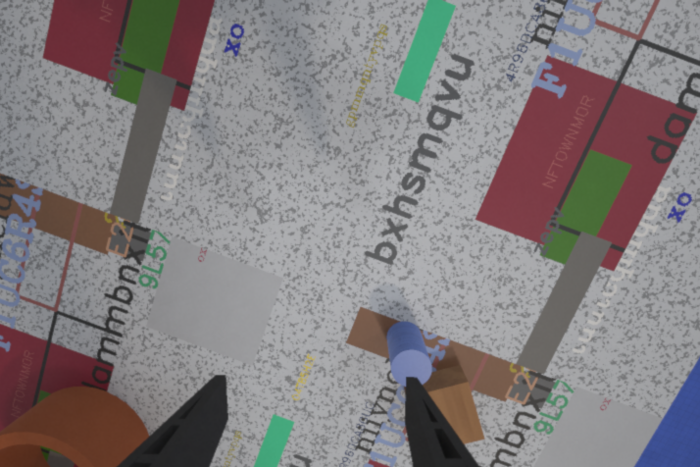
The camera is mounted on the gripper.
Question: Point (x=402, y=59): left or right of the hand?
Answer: Point (x=402, y=59)? right.

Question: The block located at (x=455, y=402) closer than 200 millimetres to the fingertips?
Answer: Yes

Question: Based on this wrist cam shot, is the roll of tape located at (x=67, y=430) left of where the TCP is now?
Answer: Yes

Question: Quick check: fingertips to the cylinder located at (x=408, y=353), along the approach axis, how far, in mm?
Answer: Around 87 millimetres forward.

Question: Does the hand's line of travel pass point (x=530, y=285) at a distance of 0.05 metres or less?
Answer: No

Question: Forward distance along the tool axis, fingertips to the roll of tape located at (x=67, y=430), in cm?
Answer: About 9.5 centimetres.

